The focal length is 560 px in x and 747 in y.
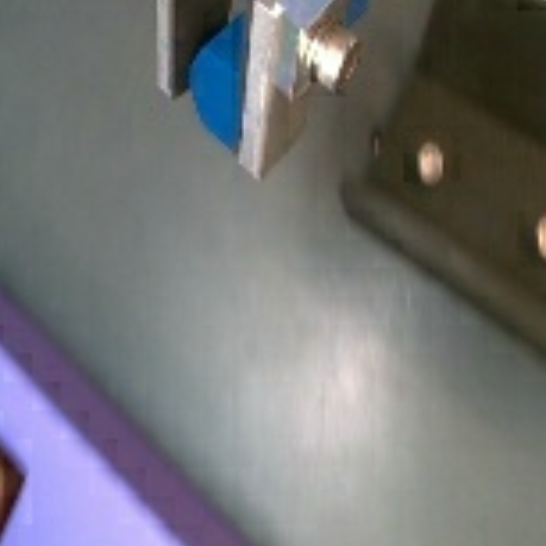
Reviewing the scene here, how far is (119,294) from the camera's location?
0.288 m

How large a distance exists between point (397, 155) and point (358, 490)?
112 millimetres

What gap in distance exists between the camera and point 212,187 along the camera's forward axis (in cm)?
28.2

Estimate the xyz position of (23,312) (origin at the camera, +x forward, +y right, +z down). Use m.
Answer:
(0.294, -0.137, 0.017)

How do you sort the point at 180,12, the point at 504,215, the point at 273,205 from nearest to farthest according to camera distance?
the point at 180,12
the point at 504,215
the point at 273,205

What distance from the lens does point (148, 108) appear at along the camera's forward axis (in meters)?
0.293

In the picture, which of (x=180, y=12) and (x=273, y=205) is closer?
(x=180, y=12)

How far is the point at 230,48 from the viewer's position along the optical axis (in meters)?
0.142

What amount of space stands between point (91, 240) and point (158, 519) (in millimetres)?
124

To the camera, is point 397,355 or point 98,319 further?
point 98,319

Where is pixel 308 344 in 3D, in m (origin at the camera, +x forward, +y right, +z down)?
(0.265, 0.016, 0.024)

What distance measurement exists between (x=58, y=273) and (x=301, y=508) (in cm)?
15.6

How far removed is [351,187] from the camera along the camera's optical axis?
219mm

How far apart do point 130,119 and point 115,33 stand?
40 mm

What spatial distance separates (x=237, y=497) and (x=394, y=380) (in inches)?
3.24

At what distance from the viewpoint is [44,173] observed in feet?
0.998

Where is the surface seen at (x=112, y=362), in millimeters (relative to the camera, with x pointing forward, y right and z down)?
(286, -83, 35)

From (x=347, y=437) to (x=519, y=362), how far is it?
7.4 cm

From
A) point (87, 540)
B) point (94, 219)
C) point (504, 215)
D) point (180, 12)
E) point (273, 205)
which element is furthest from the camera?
point (94, 219)

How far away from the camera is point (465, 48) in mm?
241

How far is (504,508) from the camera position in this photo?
0.802 ft

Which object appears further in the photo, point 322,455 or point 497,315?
point 322,455

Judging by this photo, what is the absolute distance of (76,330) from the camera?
0.956 feet
